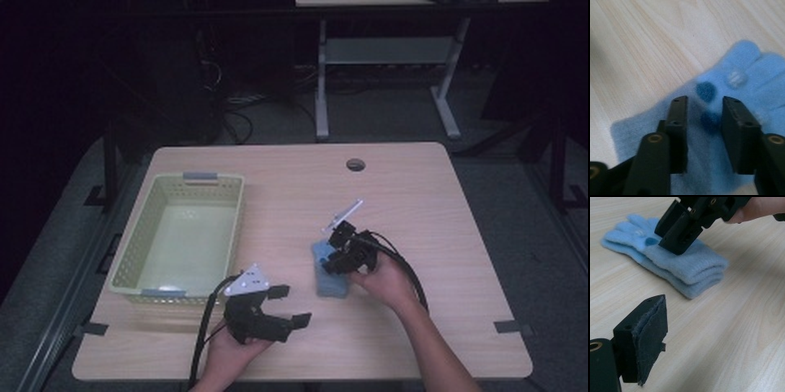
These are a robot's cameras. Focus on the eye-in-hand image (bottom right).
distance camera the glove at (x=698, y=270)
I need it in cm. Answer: It's about 17.0 centimetres away.
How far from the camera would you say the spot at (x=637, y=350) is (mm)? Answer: Maybe 68 millimetres.
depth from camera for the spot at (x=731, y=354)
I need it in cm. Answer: Approximately 14.9 centimetres.
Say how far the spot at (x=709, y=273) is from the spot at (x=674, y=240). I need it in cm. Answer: That's roughly 4.8 centimetres.
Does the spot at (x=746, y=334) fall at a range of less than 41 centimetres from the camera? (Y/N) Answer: Y
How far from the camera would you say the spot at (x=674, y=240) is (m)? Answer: Roughly 0.167 metres from the viewpoint.
